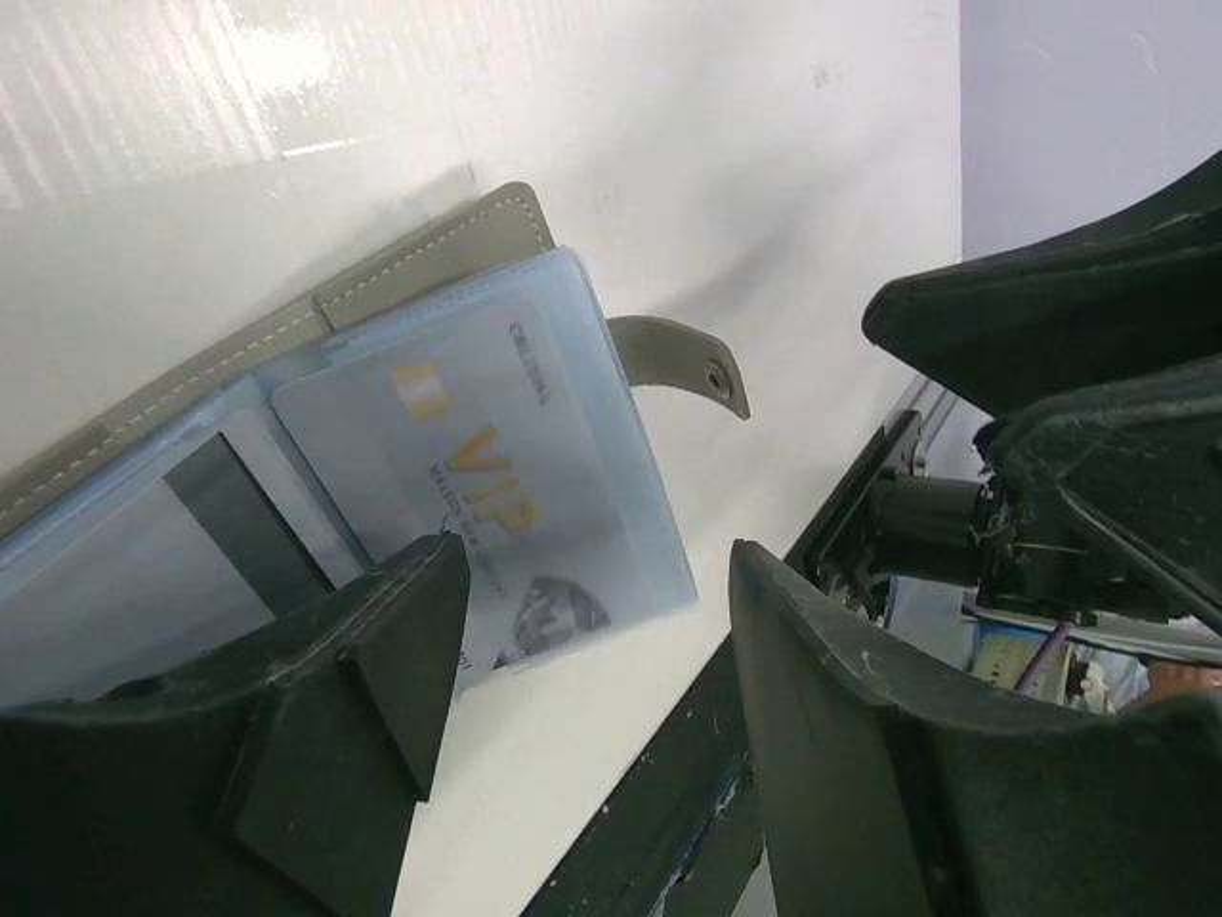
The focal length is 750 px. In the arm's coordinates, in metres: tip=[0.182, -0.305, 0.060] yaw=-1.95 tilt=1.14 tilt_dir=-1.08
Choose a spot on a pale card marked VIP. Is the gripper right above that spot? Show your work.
Pale card marked VIP: at (478, 488)
Where the gripper would land: (506, 531)
Error right in the image ≈ -0.005 m
Error up in the image ≈ 0.010 m
Image right, in the arm's axes = (cos(yaw), sin(yaw)) = (cos(-1.95), sin(-1.95)) = (-0.370, -0.929)
Image up, in the arm's axes = (-sin(yaw), cos(yaw)) = (0.929, -0.370)
Move = error right * image right + error up * image up = -0.005 * (-0.370, -0.929) + 0.010 * (0.929, -0.370) = (0.011, 0.001) m
Target = tip + move = (0.182, -0.305) + (0.011, 0.001) = (0.193, -0.304) m
Length of the move = sqrt(0.011^2 + 0.001^2) = 0.011 m
Lined up (within 0.02 m)? 0.011 < 0.02, so yes
